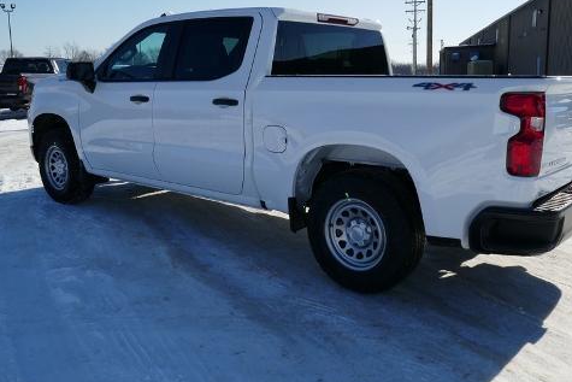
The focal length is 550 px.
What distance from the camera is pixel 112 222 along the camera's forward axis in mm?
5464

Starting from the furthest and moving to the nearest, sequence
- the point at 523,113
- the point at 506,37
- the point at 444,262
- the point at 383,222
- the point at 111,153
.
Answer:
the point at 506,37, the point at 111,153, the point at 444,262, the point at 383,222, the point at 523,113

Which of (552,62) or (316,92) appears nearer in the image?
(316,92)

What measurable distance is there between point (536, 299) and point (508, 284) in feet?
0.88

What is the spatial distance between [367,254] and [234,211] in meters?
2.36

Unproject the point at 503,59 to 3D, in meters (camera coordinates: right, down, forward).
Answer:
(18.19, -10.95, 44.27)

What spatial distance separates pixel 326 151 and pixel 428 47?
22047mm

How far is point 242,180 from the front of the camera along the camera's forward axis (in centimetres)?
426

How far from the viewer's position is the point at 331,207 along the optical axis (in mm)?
3720

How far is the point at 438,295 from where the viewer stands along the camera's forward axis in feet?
12.1

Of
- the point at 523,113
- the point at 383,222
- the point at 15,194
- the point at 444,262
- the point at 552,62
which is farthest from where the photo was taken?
the point at 552,62

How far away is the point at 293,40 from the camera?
4390 millimetres

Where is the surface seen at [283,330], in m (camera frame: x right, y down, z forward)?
(-0.01, 0.81, 3.23)

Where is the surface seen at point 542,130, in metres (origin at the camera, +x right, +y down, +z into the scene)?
(1.38, -0.32, 2.85)

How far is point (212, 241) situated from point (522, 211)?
2728mm

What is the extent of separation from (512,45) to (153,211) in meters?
41.4

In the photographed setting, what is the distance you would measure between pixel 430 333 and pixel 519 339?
1.64 feet

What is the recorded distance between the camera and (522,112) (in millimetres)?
2800

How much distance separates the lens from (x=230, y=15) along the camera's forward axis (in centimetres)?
449

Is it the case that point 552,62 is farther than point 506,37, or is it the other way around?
point 506,37

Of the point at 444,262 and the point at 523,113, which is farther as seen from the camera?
the point at 444,262

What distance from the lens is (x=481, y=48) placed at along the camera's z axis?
47480mm

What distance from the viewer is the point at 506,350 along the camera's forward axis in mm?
2966
